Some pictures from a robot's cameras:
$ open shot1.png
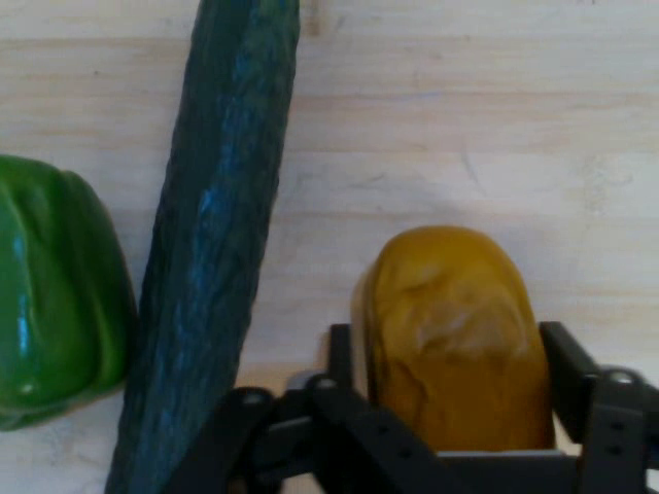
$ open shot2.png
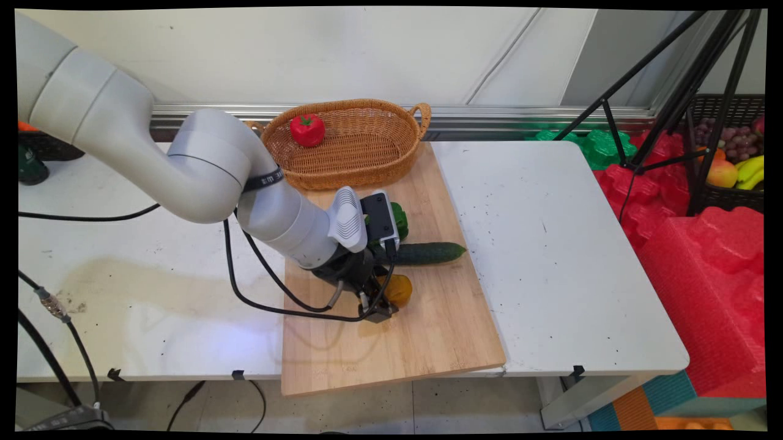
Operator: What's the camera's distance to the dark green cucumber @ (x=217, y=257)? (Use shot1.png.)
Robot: About 203 mm
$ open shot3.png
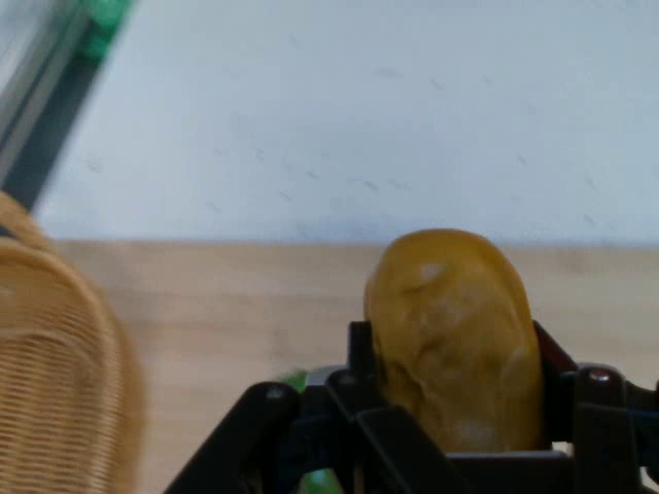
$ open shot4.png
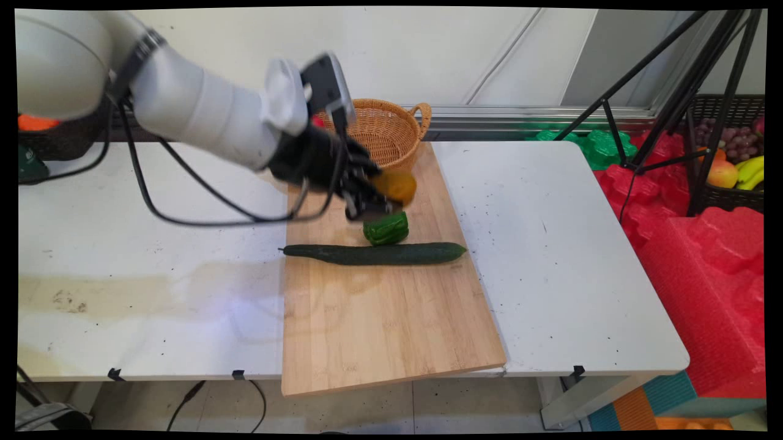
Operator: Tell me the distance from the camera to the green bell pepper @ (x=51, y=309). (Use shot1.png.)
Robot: About 187 mm
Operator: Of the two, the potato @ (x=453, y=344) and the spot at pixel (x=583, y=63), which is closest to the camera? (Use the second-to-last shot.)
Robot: The potato @ (x=453, y=344)
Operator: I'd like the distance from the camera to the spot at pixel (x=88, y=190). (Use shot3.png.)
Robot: About 576 mm
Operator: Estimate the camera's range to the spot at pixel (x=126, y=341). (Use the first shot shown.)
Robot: About 212 mm
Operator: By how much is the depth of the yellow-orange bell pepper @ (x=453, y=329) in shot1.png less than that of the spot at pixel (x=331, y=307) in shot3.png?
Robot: 278 mm
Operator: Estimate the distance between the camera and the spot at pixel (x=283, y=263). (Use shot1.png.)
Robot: About 238 mm
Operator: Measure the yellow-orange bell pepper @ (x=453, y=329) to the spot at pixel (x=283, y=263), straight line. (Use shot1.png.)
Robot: About 85 mm
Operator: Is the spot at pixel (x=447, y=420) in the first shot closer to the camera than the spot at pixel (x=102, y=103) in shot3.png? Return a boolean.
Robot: True
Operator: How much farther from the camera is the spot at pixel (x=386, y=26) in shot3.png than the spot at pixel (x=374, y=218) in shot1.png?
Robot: 355 mm
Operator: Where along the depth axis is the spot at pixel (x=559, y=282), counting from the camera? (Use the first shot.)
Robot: About 231 mm
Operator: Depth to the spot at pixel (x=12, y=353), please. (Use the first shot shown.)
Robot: About 181 mm
